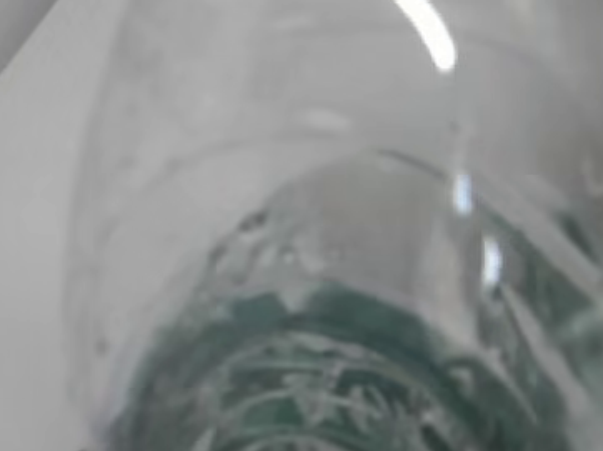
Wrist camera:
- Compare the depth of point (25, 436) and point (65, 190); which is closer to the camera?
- point (25, 436)
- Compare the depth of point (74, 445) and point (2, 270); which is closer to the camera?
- point (74, 445)
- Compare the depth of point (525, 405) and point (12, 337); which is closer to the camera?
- point (525, 405)
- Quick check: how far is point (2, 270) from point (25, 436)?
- about 82 millimetres
